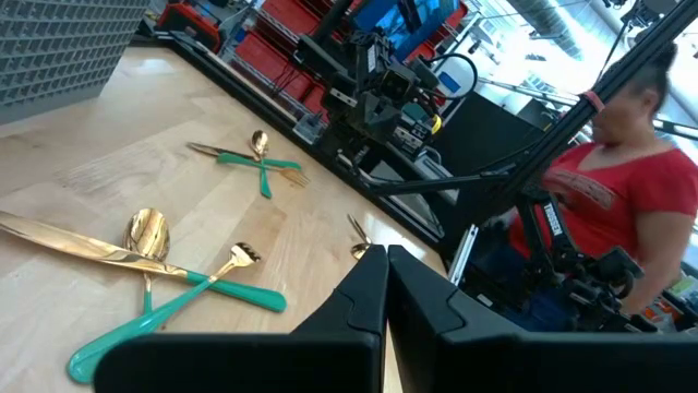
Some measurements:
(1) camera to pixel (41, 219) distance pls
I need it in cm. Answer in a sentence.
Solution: The distance from the camera to pixel (41, 219) is 24.9 cm.
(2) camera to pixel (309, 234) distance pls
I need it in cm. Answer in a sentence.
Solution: The distance from the camera to pixel (309, 234) is 49.1 cm.
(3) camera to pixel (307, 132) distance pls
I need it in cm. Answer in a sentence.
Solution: The distance from the camera to pixel (307, 132) is 76.5 cm.
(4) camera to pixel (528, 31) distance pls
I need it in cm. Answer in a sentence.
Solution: The distance from the camera to pixel (528, 31) is 380.2 cm.
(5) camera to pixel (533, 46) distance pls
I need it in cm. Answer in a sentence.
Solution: The distance from the camera to pixel (533, 46) is 386.1 cm.
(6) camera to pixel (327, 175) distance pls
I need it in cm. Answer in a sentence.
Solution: The distance from the camera to pixel (327, 175) is 72.9 cm.
